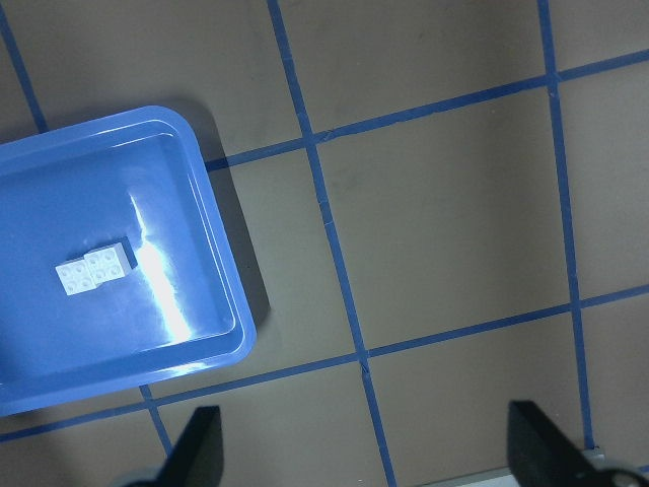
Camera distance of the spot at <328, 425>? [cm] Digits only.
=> 54.6
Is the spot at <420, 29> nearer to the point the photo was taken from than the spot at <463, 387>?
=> Yep.
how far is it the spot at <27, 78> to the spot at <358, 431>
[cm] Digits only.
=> 50.4
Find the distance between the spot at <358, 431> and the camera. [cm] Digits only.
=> 54.9
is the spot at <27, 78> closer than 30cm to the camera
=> Nope.
